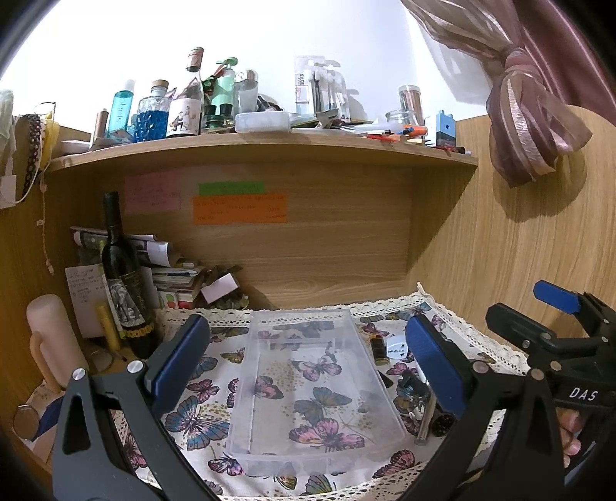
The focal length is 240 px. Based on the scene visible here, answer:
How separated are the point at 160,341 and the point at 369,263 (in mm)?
505

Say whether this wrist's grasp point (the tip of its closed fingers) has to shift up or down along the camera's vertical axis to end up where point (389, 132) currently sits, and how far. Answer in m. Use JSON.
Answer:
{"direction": "up", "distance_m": 0.207}

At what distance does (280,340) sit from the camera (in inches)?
16.28

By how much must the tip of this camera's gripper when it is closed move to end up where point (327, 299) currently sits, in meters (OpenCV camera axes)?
(0.049, 0.090, 0.450)

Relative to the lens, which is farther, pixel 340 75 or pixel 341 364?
pixel 340 75

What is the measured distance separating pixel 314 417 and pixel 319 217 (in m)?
0.400

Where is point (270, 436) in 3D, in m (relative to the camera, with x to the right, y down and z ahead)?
(-0.044, 0.223, 0.215)

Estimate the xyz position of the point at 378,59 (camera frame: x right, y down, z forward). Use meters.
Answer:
(0.191, -0.514, 0.468)

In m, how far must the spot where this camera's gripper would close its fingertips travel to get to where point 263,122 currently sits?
0.219

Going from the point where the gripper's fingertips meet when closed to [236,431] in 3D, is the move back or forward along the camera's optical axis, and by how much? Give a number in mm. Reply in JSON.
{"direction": "forward", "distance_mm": 86}

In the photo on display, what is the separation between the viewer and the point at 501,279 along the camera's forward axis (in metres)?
0.302

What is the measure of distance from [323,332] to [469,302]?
0.300 m

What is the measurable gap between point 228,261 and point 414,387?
0.444 meters

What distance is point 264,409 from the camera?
25.9 cm

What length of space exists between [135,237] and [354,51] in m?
0.665

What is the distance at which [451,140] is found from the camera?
372 mm

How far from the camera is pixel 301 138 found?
0.894ft

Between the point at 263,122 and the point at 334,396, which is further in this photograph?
the point at 334,396

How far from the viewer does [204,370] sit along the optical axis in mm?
315

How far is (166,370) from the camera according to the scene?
6.3 cm

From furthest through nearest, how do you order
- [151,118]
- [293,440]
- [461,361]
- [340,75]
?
[340,75], [151,118], [293,440], [461,361]

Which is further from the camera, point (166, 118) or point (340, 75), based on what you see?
point (340, 75)

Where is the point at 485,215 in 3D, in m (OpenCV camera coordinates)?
(0.318, -0.061, 0.333)

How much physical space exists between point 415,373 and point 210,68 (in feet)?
2.443

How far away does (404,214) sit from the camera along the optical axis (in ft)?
1.855

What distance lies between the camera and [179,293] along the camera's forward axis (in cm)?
39.4

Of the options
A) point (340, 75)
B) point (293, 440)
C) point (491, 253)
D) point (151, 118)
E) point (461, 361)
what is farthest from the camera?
point (340, 75)
